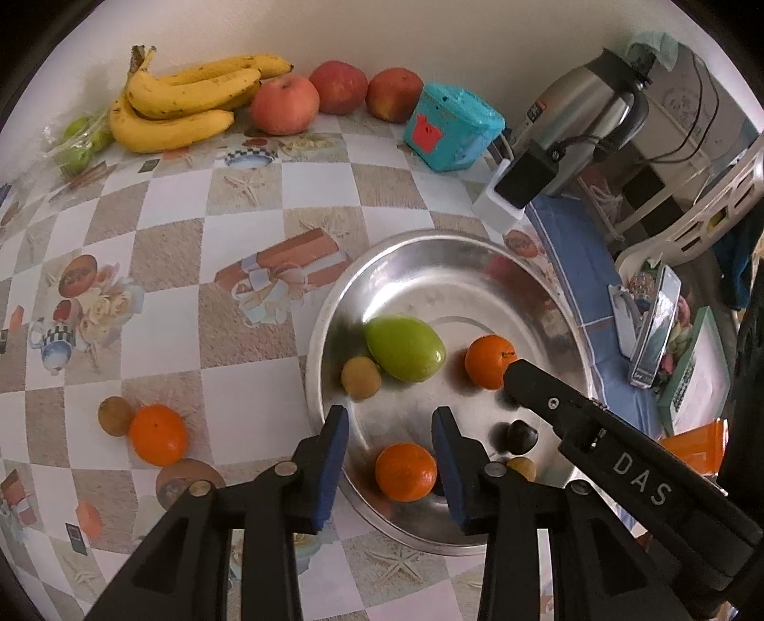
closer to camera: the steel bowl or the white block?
steel bowl

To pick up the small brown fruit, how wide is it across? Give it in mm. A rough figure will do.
25

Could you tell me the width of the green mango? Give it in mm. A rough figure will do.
40

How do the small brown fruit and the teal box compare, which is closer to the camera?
small brown fruit

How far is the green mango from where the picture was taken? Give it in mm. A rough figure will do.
173

